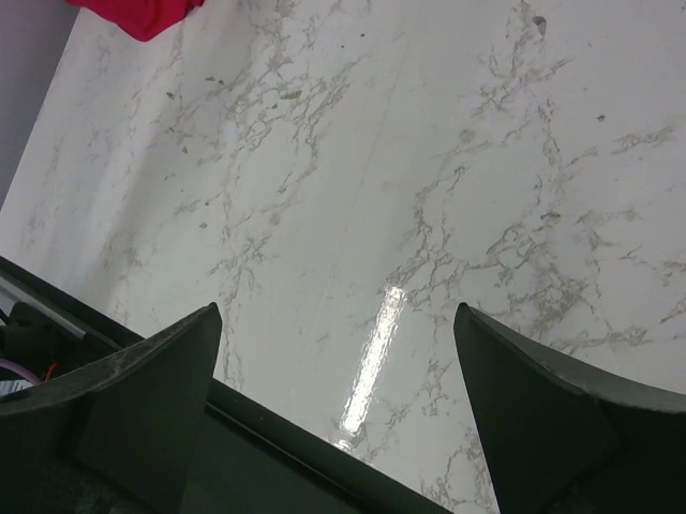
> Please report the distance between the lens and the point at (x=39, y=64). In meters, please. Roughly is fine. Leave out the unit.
0.67
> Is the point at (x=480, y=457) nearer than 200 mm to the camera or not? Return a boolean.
False
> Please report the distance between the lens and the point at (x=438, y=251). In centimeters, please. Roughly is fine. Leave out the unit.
34
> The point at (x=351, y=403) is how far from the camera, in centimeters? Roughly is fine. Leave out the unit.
35
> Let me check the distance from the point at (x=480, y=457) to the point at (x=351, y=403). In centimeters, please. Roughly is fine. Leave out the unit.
11
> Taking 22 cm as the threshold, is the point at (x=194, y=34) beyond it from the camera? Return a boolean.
True
